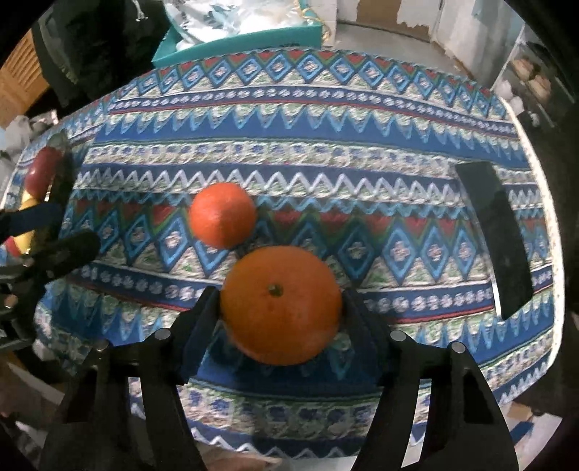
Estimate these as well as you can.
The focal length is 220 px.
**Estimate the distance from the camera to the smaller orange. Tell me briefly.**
Looks like 13.1 cm.

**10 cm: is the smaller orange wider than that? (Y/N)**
N

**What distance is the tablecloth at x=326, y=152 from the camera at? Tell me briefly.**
Close to 18.5 cm.

